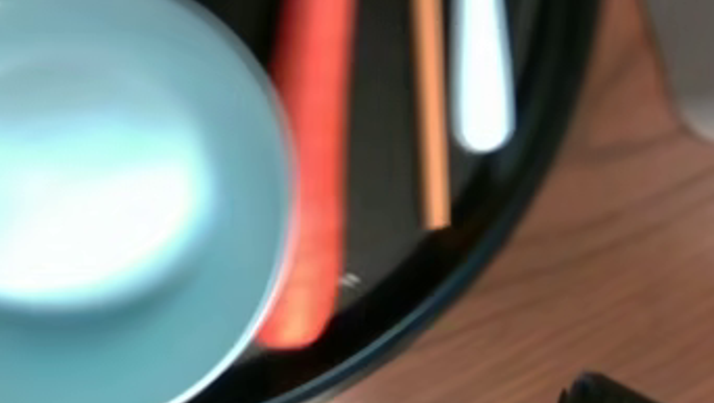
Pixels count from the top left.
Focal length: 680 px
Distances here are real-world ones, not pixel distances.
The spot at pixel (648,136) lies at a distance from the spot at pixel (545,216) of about 2.3 in.
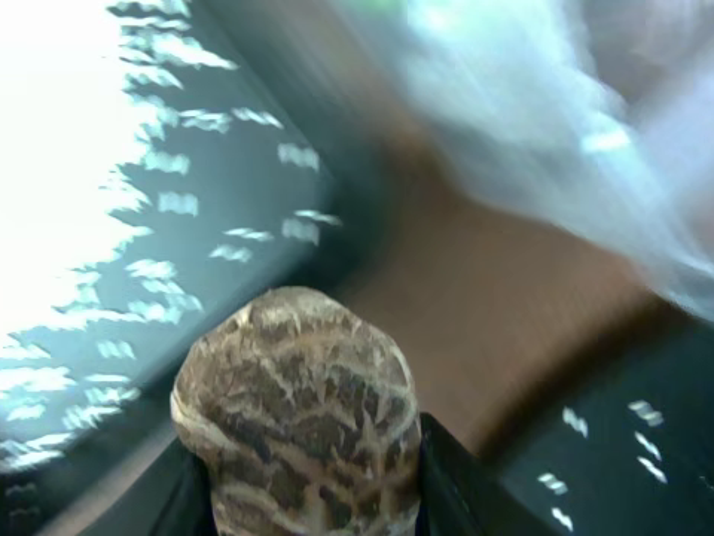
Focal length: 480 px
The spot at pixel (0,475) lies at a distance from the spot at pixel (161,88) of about 6.1 in.
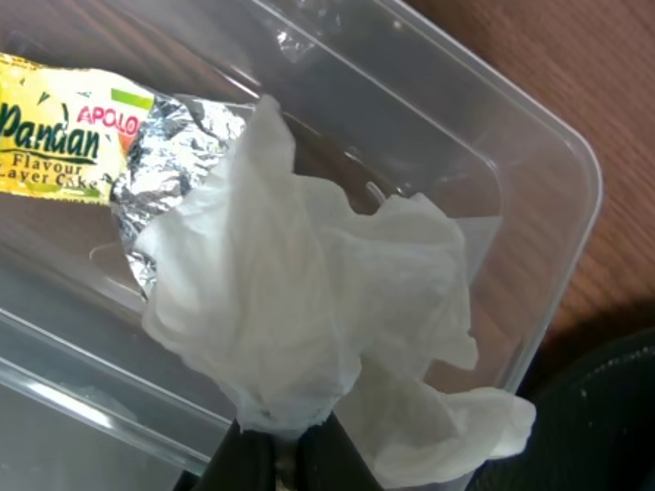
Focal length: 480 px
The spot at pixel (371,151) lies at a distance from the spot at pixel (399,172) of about 0.6 in.
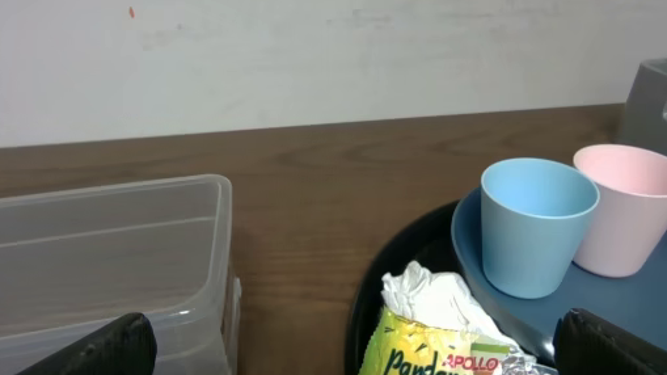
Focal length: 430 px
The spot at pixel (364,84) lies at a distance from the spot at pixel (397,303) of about 15.2 in.
